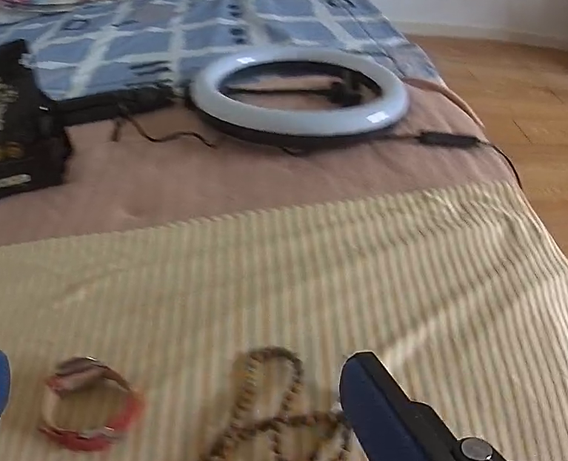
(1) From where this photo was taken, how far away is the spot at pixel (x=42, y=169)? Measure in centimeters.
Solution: 39.9
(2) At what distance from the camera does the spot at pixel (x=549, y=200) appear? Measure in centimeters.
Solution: 94.1
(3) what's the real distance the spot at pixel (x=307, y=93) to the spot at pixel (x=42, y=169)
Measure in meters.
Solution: 0.319
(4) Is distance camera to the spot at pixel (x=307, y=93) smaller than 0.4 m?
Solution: No.
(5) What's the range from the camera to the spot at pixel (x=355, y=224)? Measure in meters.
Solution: 0.373
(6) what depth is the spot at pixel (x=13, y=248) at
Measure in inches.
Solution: 13.5
